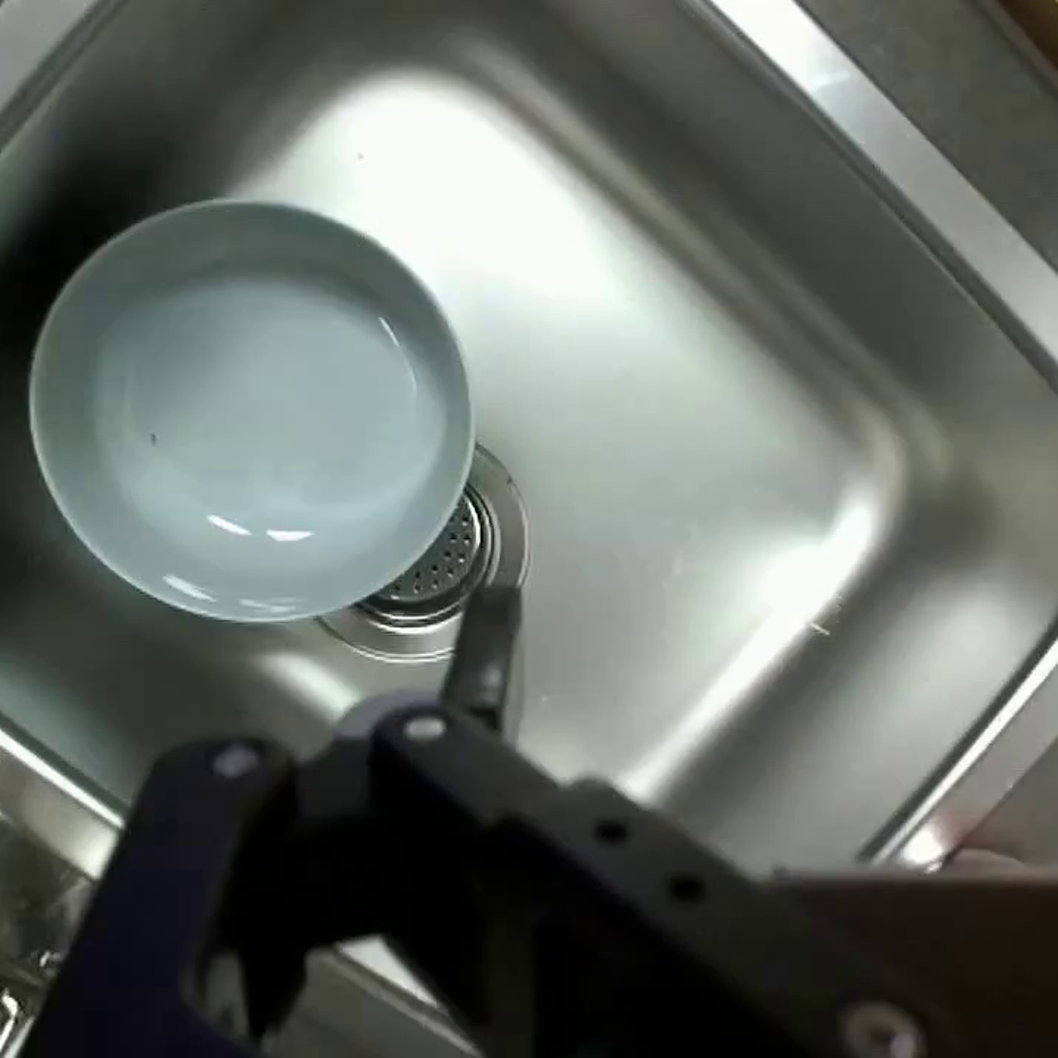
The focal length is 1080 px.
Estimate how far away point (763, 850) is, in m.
0.521
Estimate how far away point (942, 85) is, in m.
0.402
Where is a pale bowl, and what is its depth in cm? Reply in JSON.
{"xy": [254, 412], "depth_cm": 51.7}
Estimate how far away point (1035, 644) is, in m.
0.446
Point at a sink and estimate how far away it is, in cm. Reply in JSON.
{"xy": [695, 412], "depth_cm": 55.1}
